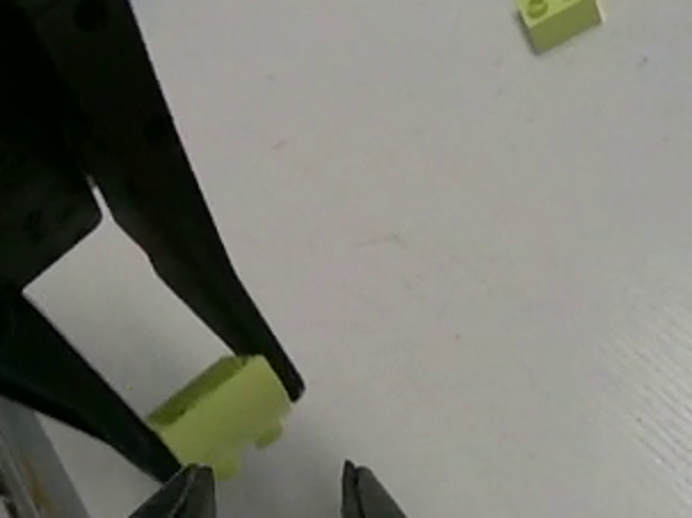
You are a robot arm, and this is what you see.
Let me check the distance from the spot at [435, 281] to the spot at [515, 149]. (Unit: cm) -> 7.2 cm
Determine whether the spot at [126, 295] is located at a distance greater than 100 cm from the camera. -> No
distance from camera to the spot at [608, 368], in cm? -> 35.8 cm
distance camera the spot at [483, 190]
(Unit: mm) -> 424 mm
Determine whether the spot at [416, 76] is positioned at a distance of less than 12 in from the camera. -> No
